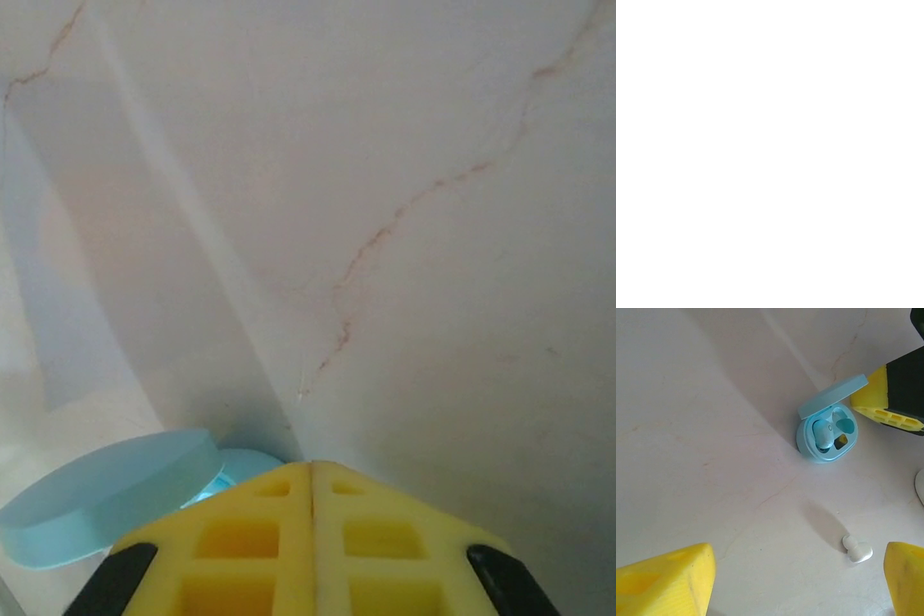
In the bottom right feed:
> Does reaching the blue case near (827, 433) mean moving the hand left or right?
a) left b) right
b) right
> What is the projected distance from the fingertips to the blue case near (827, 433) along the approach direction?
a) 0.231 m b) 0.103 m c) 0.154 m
b) 0.103 m
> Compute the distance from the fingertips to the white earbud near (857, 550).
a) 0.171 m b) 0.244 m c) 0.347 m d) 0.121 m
d) 0.121 m
